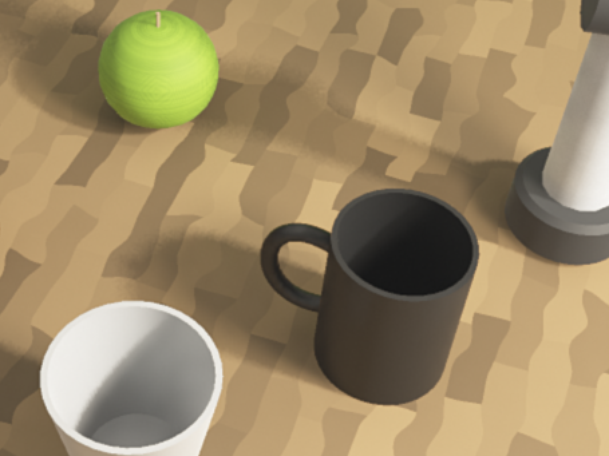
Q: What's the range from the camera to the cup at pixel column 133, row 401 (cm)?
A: 58.2
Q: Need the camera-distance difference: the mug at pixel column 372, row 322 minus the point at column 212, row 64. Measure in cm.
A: -14.4
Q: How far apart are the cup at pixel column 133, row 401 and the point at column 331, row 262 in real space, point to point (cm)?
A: 12.6
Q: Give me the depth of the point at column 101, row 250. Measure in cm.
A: 66.3
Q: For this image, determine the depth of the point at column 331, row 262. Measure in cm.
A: 56.5
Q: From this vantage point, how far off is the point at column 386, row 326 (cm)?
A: 56.0
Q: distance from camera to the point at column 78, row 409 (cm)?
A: 55.6
